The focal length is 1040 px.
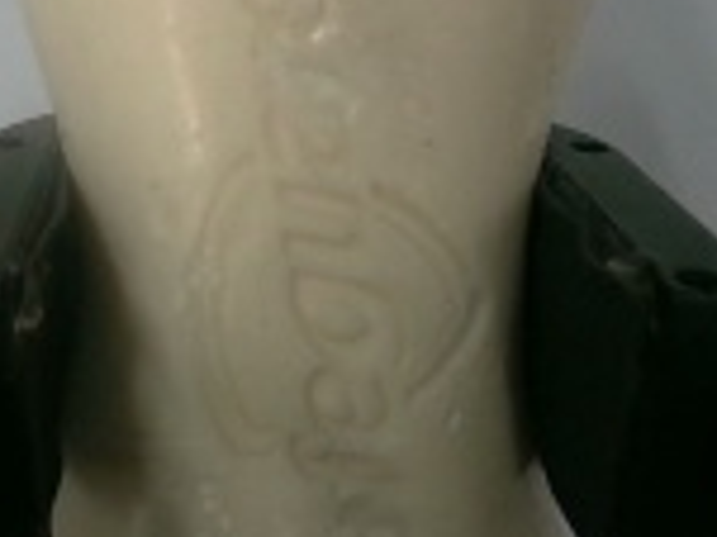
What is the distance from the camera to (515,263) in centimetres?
8.0

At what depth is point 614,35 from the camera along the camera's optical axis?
187mm

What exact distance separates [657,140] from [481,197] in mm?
124

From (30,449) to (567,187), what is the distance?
44mm

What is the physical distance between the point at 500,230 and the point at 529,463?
0.061 ft

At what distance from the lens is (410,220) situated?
0.237ft

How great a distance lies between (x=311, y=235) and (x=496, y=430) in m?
0.021

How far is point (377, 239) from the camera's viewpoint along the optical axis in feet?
0.234

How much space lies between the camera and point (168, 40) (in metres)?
0.068

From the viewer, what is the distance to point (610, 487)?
0.074m

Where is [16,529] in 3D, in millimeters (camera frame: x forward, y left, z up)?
(68, 23, -17)

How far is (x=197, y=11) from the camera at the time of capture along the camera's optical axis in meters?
0.067

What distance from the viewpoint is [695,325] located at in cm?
7.0

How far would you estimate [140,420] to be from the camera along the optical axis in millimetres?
73

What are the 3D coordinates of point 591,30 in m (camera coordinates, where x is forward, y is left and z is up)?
(0.186, -0.040, 0.042)

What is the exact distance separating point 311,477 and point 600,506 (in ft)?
0.065

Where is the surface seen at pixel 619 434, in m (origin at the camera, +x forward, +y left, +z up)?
(0.072, -0.016, -0.011)
